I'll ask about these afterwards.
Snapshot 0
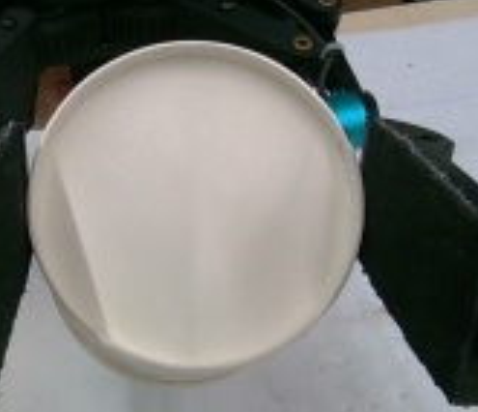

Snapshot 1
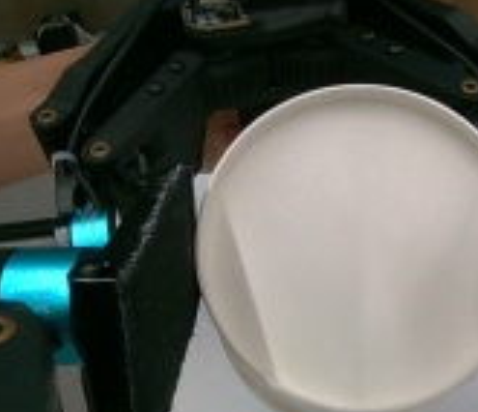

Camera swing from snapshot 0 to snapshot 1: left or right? left
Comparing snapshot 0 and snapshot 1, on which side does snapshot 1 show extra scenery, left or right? left
